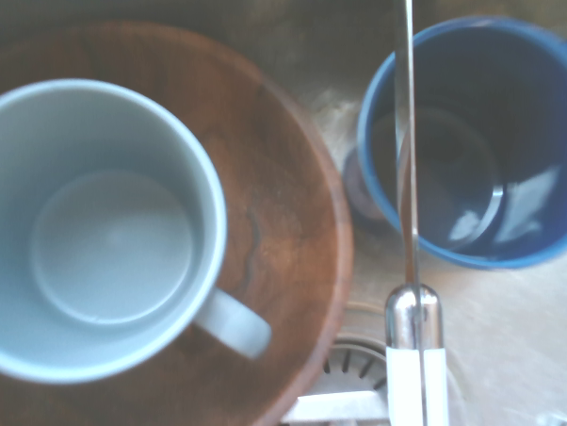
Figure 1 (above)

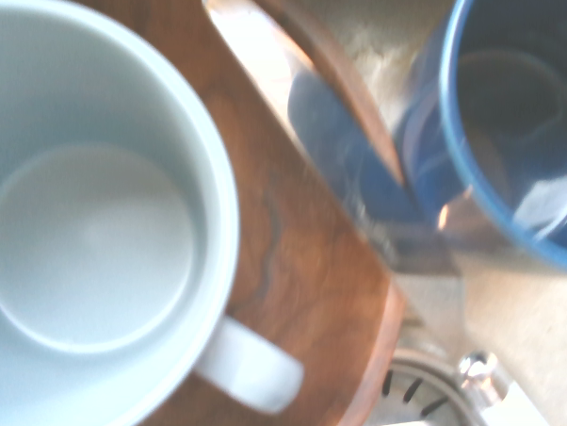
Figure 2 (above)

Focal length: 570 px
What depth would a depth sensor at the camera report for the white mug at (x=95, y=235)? The white mug at (x=95, y=235) sits 200 millimetres from the camera.
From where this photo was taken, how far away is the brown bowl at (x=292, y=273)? In camera coordinates, the brown bowl at (x=292, y=273) has a depth of 198 millimetres.
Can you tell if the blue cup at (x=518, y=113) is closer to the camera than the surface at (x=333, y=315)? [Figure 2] No
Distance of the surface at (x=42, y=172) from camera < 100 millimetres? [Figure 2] No
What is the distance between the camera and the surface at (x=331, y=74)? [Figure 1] The distance between the lens and the surface at (x=331, y=74) is 303 millimetres.
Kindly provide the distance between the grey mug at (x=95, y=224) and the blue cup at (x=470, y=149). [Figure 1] The Euclidean distance from the grey mug at (x=95, y=224) to the blue cup at (x=470, y=149) measures 186 millimetres.
